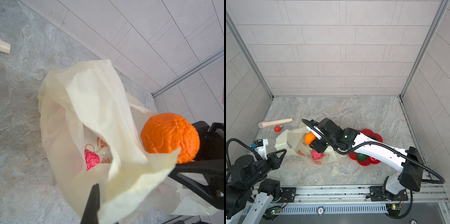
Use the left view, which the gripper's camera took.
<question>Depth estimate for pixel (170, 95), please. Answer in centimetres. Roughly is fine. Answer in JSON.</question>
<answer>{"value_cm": 100}</answer>
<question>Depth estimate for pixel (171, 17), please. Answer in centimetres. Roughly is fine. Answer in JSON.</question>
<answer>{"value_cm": 63}</answer>
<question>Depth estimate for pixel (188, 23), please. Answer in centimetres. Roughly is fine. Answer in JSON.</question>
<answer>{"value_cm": 67}</answer>
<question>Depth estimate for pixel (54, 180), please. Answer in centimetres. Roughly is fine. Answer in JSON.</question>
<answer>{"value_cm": 27}</answer>
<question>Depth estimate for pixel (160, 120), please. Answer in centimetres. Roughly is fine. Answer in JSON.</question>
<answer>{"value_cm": 18}</answer>
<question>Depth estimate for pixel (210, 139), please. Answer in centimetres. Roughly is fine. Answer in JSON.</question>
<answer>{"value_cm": 20}</answer>
